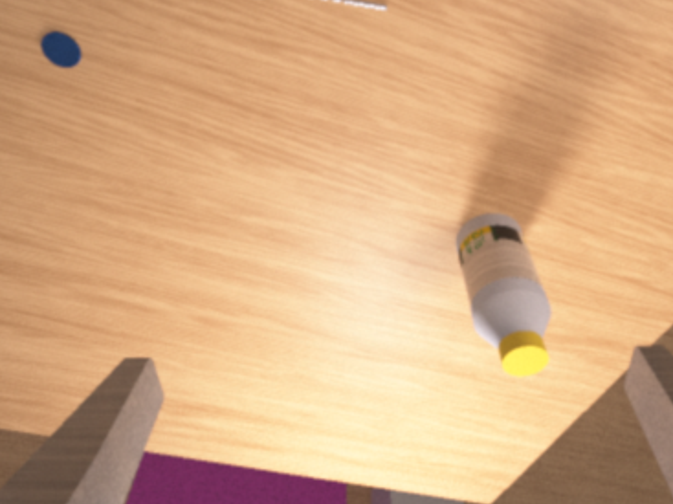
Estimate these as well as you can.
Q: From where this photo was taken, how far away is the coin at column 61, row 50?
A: That's 13.7 inches.
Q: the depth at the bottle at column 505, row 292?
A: Its depth is about 14.2 inches.
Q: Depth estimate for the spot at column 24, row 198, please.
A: Roughly 16.9 inches from the viewpoint.
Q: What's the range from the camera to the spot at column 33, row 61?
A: 14.0 inches.
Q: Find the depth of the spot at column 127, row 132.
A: About 15.2 inches from the camera.
